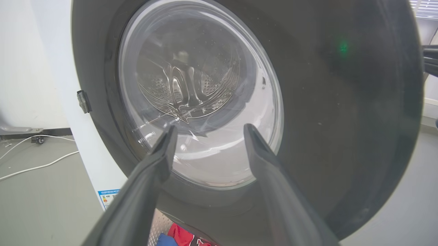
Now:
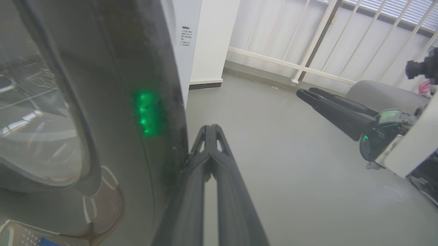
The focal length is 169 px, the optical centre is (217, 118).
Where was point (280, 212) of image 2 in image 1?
out of view
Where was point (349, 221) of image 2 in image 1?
out of view
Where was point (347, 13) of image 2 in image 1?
out of view
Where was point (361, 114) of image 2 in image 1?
out of view
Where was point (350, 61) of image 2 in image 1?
out of view
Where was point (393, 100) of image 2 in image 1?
out of view
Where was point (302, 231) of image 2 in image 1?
out of view
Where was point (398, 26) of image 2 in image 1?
out of view
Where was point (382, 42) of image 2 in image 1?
out of view
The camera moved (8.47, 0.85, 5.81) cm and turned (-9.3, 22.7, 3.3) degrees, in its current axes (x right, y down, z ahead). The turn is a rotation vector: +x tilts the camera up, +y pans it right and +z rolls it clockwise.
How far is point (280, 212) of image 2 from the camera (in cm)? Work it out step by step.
In image 1: out of view, so can't triangulate
Depth ≈ 62.1 cm
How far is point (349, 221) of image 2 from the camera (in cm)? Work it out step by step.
In image 1: out of view, so can't triangulate
Depth ≈ 64.7 cm
